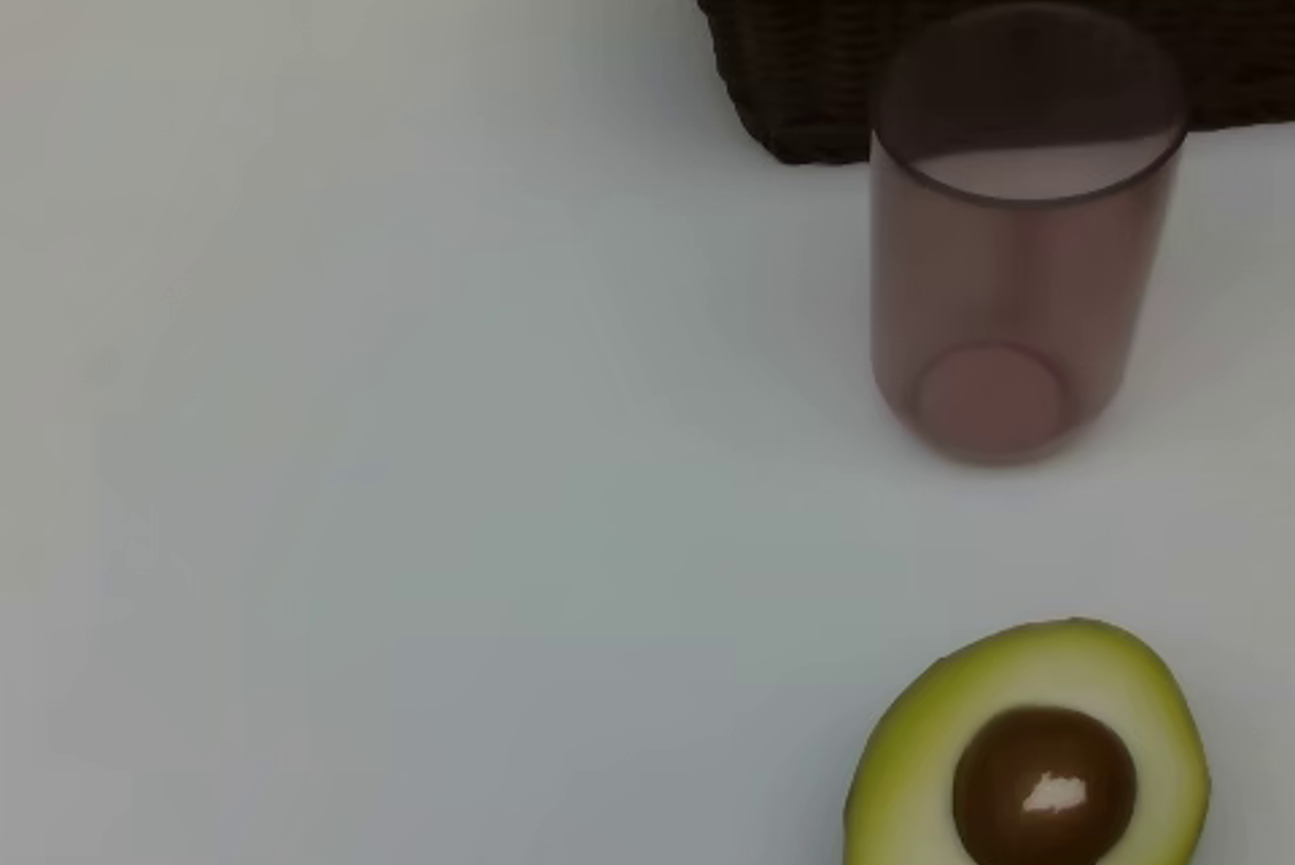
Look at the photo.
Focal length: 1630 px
- the mauve cup at (1027, 117) size along longest axis (centimeters): 10.1
- the mauve cup at (1027, 117) camera distance (centimeters): 32.6
- the mauve cup at (1027, 117) width (centimeters): 5.6
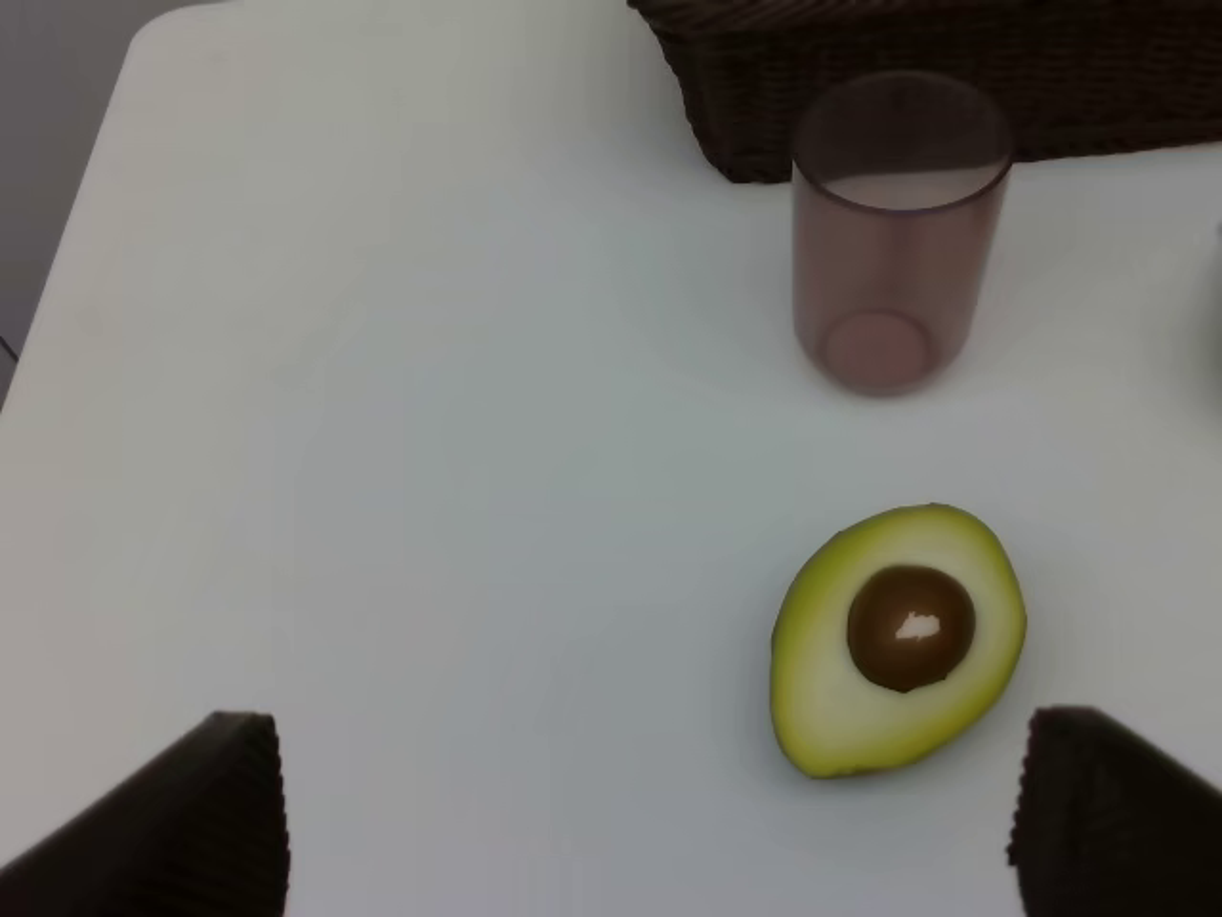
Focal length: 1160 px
- the avocado at (902, 621) camera distance (centimeters): 29.3
- the avocado at (902, 621) width (centimeters): 7.1
